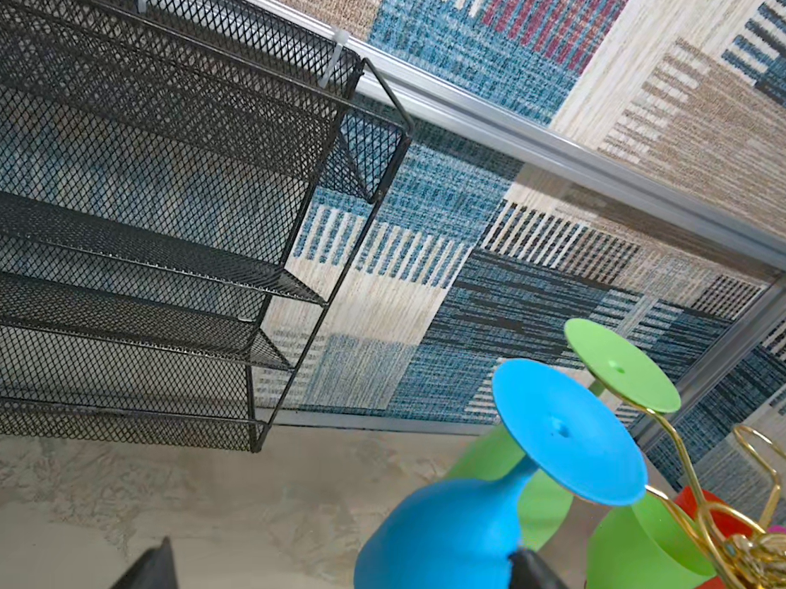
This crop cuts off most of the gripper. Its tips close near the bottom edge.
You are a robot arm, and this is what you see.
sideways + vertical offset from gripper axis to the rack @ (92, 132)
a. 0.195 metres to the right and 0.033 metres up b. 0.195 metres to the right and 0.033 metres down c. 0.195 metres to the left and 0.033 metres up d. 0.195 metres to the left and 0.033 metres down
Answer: c
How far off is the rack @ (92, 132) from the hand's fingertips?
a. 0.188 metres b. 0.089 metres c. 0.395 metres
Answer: c
